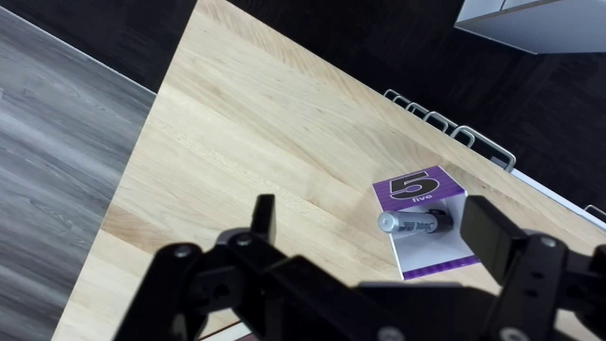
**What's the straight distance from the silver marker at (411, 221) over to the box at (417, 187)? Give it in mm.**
48 mm

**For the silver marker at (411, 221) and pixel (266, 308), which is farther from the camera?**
The silver marker at (411, 221)

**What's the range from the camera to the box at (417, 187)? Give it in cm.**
36.1 cm

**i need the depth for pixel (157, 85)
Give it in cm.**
122.7 cm

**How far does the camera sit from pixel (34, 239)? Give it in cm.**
145.8 cm

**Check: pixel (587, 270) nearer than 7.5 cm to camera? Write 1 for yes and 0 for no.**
0

